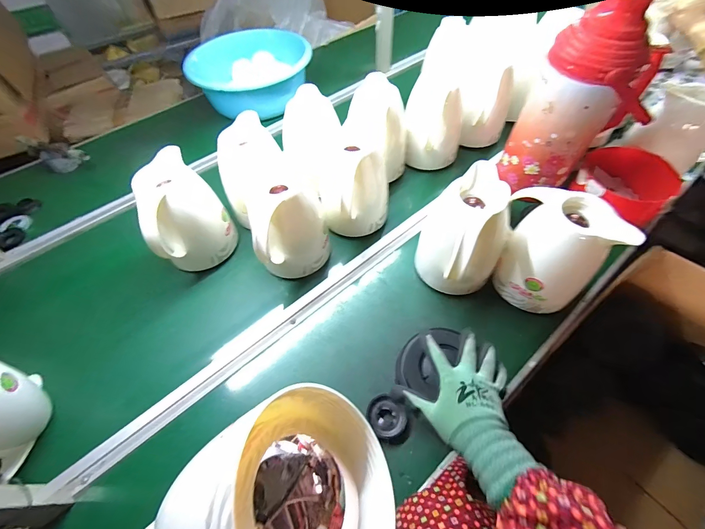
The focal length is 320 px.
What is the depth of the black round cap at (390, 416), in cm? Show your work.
Edges: (388, 395), (388, 444)
Physical size ≈ 8.0 cm
Apparent size = 444 − 395 = 49 px
Distance from the camera = focal length × physical size ÷ apparent size = 320 × 8.0 ÷ 49 = 52.2 cm
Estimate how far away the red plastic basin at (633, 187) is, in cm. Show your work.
Edges: (585, 155), (668, 203)
Physical size ≈ 22.3 cm
Apparent size = √((668 − 585)² + (203 − 155)²) = 96 px
Distance from the camera = focal length × physical size ÷ apparent size = 320 × 22.3 ÷ 96 = 74.3 cm
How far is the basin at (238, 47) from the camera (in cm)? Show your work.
Edges: (182, 63), (310, 62)
Physical size ≈ 42.0 cm
Apparent size = √((310 − 182)² + (63 − 62)²) = 128 px
Distance from the camera = focal length × physical size ÷ apparent size = 320 × 42.0 ÷ 128 = 105.0 cm
